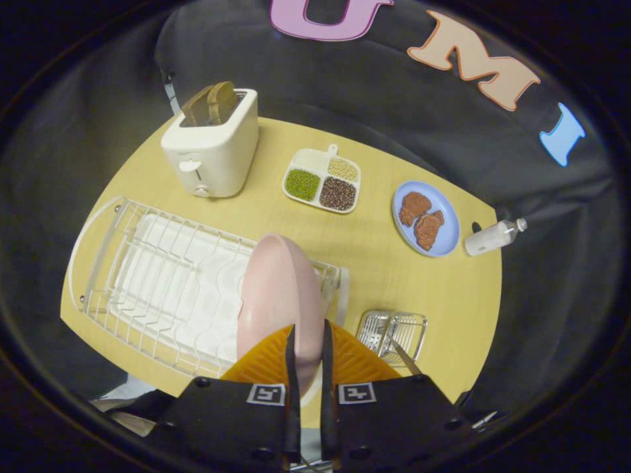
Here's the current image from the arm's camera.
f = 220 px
Estimate how far the white dish rack at pixel 149,276 lies from the pale wood table at pixel 307,164 in the physical scene. (in m) Return JSON.

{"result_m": 0.415}

what is distance of the white dish rack at pixel 149,276 to the camera
(in m) Return JSON.

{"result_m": 0.308}

What is the distance between the spot at 383,372 and the spot at 309,350, measured point to point, in m? Return JSON.

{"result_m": 0.043}

Tell me the distance between the camera and the pale wood table at pixel 307,164. (in m) Return JSON.

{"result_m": 0.444}

Compute the depth of the spot at 172,334 in camera coordinates. (in m) Return JSON.

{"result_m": 0.282}

How far from the spot at 194,145 is the spot at 172,334, in m? Return JSON.

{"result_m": 0.361}

Tell me the distance between the camera and the spot at 465,276. (in m) Return JSON.

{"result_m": 0.436}

